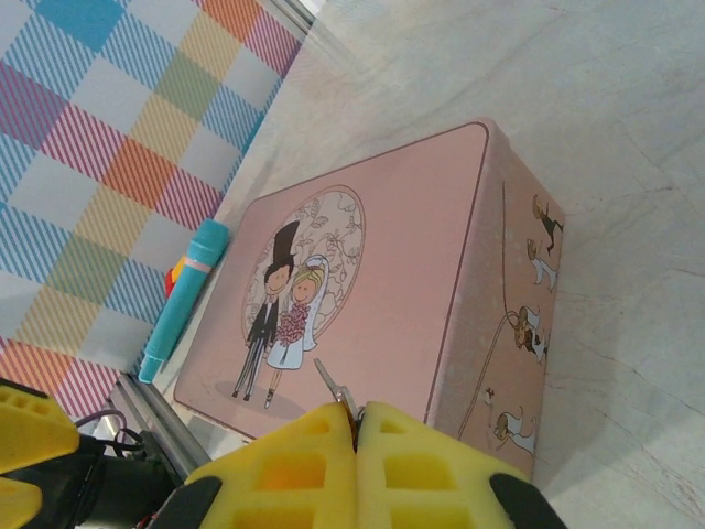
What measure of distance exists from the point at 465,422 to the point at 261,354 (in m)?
0.135

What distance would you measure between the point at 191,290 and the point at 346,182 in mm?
387

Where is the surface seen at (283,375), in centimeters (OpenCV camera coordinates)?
(-3.5, 6.0, 23.7)

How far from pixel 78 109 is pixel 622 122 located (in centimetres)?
71.1

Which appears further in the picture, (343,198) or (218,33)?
(218,33)

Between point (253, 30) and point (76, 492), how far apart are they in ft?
2.542

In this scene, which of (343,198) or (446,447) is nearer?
(446,447)

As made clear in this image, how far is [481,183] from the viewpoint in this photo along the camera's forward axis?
0.193 metres

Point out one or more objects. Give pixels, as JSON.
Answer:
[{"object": "key", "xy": [332, 385]}]

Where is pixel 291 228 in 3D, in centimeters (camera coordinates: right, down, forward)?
(-3.9, -2.6, 30.2)

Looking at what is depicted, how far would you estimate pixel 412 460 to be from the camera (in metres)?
0.071

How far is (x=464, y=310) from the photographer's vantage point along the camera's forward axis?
175 mm

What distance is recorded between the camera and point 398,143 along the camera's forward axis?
41.1 cm

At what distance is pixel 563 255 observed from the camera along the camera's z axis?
24.2cm

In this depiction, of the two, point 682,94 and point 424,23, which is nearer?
point 682,94

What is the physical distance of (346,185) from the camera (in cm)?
27.3

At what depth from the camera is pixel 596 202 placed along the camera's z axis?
24.1 cm

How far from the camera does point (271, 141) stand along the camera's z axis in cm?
66.7
